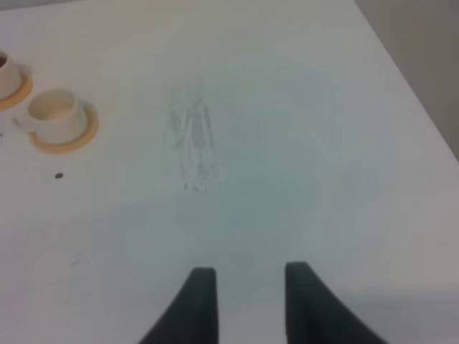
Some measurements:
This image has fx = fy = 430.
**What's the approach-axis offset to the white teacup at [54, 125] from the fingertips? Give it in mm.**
about 329 mm

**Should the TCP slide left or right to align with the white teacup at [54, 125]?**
left

